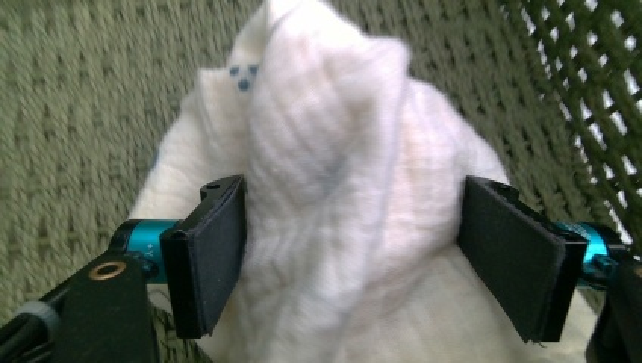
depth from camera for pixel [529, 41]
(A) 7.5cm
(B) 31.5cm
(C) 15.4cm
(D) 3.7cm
(C)
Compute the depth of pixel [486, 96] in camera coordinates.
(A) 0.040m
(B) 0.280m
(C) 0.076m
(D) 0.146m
(D)
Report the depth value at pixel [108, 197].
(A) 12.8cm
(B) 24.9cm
(A)
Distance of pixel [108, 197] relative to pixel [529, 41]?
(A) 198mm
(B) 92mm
(A)
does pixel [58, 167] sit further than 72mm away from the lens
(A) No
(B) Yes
(B)
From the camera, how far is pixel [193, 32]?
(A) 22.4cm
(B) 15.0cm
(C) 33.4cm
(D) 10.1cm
(B)
